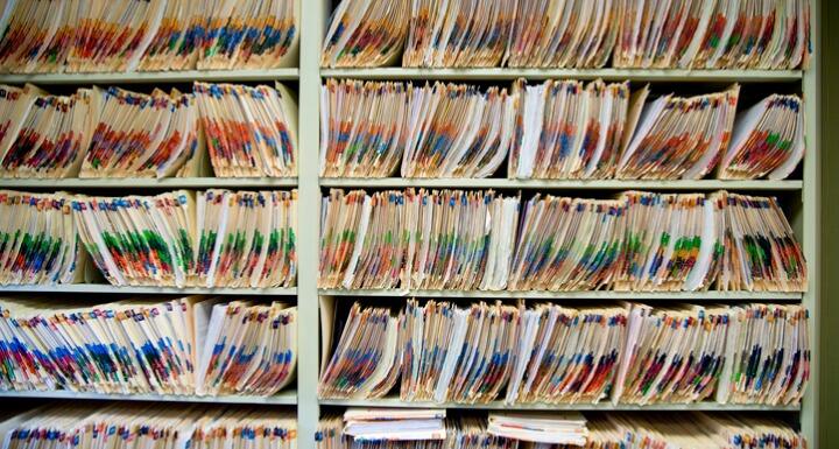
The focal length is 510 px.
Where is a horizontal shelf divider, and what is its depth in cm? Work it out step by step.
Location: (572, 184)
Endpoints: (321, 181), (799, 184)
Span in the image = √((799 − 321)² + (184 − 181)²) = 478 px
Actual span ≈ 117.8 cm
Distance = focal length × actual span / span in the image = 510 × 117.8 / 478 = 125.7 cm
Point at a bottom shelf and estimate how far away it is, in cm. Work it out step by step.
Location: (563, 405)
Endpoints: (318, 401), (797, 408)
Span in the image = √((797 − 318)² + (408 − 401)²) = 479 px
Actual span ≈ 119.6 cm
Distance = focal length × actual span / span in the image = 510 × 119.6 / 479 = 127.3 cm
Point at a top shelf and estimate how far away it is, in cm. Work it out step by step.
Location: (576, 74)
Endpoints: (321, 74), (803, 74)
Span in the image = 803 − 321 = 482 px
Actual span ≈ 119.6 cm
Distance = focal length × actual span / span in the image = 510 × 119.6 / 482 = 126.5 cm
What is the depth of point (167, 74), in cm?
130.7
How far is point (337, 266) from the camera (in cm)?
126.9
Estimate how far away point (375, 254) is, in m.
1.27
